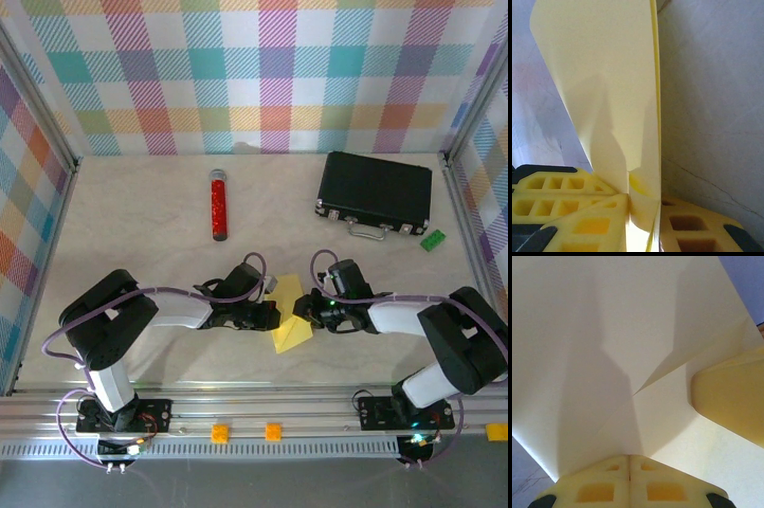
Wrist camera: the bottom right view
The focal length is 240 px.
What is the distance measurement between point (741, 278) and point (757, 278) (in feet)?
0.07

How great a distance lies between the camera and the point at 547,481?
2.98 inches

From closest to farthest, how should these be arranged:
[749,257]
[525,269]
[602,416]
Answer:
[525,269], [602,416], [749,257]

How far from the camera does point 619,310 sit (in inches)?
3.25

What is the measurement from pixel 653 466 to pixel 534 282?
0.221ft

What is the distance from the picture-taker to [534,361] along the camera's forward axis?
2.64 inches

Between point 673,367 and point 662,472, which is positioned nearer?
point 662,472

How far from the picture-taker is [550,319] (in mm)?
68

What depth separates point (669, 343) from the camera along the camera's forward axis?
0.314 feet

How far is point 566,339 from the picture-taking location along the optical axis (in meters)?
0.07

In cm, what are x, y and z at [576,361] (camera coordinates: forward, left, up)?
(7.5, 1.9, 0.7)

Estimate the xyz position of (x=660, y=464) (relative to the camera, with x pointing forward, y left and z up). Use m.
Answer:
(0.082, -0.008, -0.028)

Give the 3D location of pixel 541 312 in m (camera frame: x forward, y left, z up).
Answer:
(0.066, 0.027, 0.020)

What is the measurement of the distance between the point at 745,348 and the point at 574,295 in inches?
2.98

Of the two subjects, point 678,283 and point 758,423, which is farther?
point 678,283

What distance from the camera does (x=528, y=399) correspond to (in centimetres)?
6.8

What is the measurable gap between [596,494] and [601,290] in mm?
64

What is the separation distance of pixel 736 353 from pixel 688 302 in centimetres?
3.1

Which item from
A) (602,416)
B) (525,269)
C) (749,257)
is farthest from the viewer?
(749,257)

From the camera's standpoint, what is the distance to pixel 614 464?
0.269 ft

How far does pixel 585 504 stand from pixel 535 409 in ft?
0.10

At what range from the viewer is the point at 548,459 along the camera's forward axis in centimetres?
7.4
